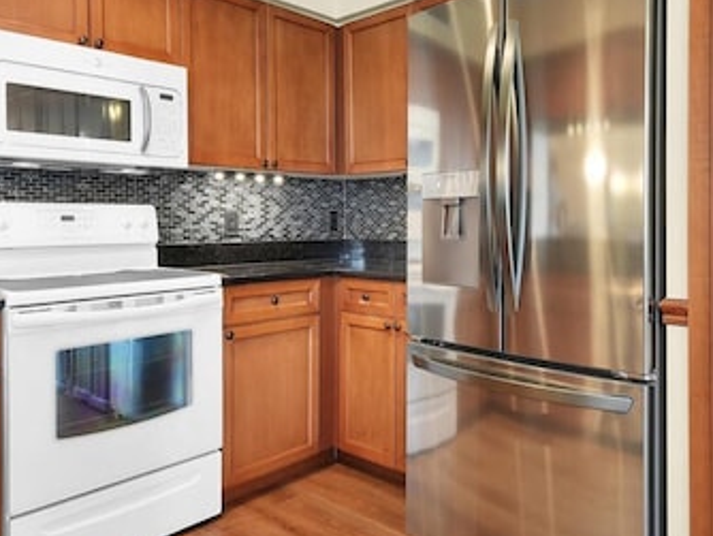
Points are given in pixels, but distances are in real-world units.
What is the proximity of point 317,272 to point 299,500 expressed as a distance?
99 cm

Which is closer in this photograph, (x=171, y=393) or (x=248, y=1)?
(x=171, y=393)

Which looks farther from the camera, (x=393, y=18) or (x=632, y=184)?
(x=393, y=18)

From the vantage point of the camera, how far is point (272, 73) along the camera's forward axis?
10.00ft

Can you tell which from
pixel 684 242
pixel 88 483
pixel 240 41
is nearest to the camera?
pixel 684 242

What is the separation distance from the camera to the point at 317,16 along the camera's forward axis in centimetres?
323

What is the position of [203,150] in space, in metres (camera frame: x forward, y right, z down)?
(2.82, -0.66, -0.53)

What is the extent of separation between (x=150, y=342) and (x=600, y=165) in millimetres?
1668

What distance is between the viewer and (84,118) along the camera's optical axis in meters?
2.42

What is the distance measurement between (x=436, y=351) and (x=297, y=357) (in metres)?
0.95

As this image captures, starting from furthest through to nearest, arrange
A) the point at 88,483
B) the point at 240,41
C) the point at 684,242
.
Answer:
the point at 240,41, the point at 88,483, the point at 684,242

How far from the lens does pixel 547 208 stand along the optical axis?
1.76 meters

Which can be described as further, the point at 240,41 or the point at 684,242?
the point at 240,41

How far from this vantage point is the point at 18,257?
245 centimetres

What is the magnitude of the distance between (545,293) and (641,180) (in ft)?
1.41

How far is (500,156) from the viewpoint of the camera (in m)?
1.88

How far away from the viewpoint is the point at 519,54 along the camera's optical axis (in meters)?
1.81

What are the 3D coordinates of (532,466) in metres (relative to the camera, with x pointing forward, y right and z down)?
(1.87, 0.54, 0.59)

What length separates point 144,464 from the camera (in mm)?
2370

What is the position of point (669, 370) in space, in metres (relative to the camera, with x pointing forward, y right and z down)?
(1.58, 0.83, 0.27)

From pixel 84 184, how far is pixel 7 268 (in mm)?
518

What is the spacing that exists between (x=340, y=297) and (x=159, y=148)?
1036mm

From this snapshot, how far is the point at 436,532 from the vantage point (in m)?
2.21
